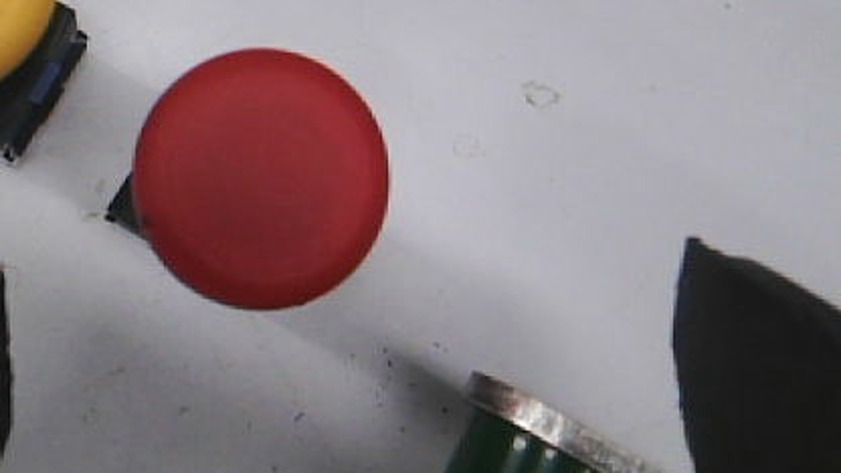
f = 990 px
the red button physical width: 1.5 inches
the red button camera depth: 5.7 inches
